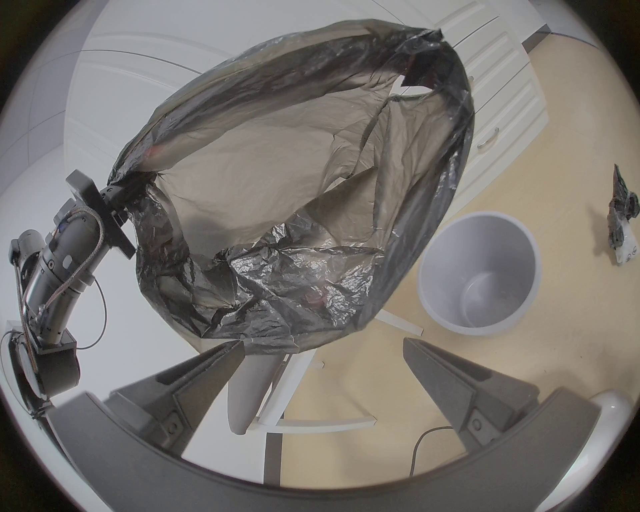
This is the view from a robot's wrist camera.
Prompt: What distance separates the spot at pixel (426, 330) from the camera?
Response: Roughly 0.447 m.

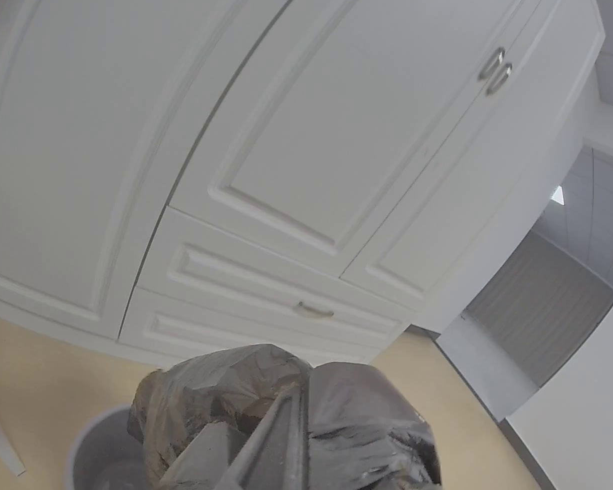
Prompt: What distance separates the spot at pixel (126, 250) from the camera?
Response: Roughly 0.403 m.

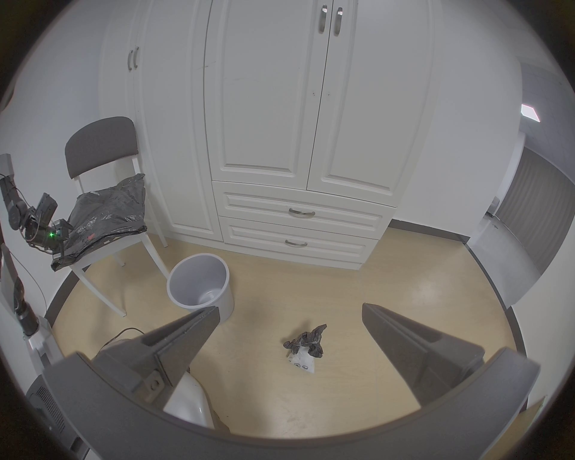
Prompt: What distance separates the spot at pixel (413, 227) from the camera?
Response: Roughly 1.226 m.

